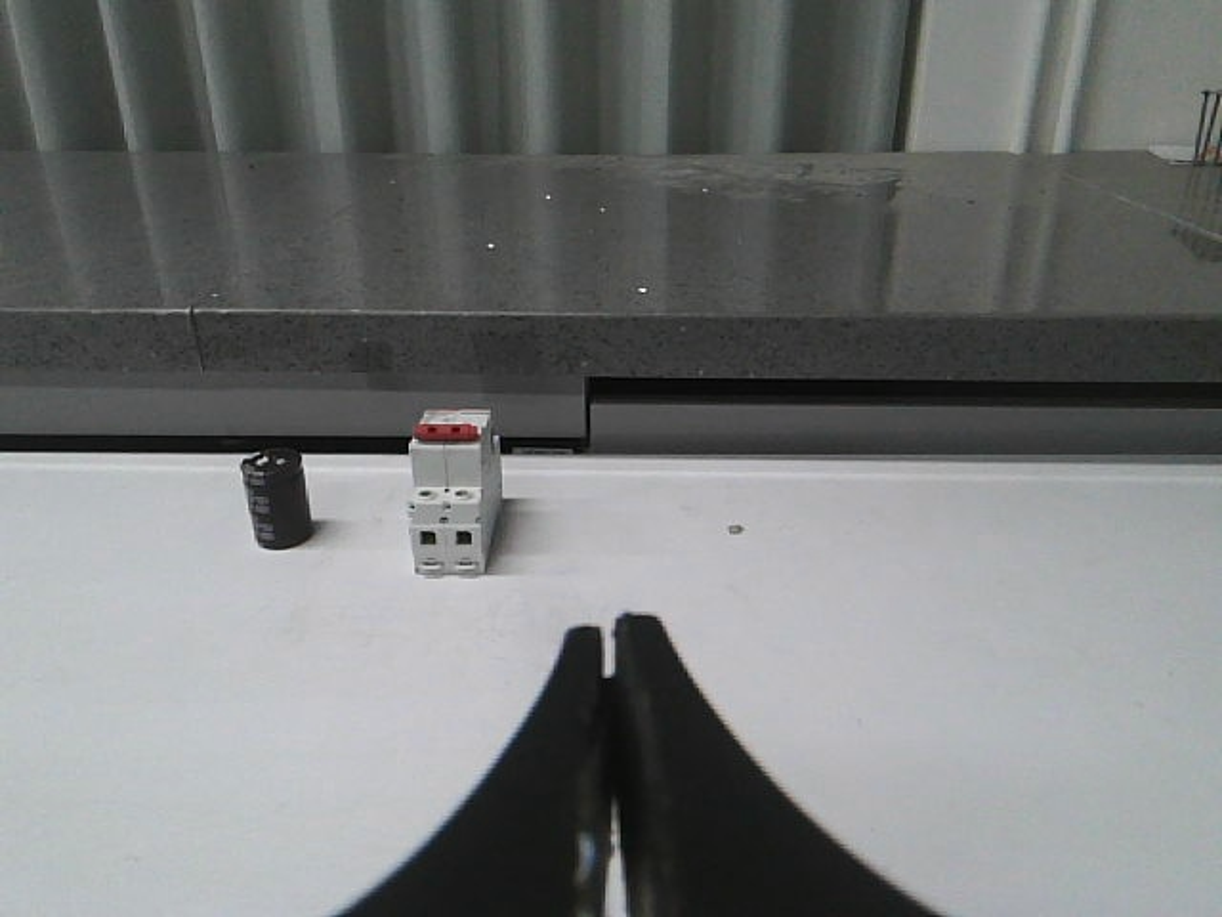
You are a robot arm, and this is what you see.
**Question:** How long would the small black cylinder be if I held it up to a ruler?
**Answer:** 0.054 m

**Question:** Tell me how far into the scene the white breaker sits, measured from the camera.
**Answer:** 0.452 m

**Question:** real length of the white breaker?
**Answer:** 0.083 m

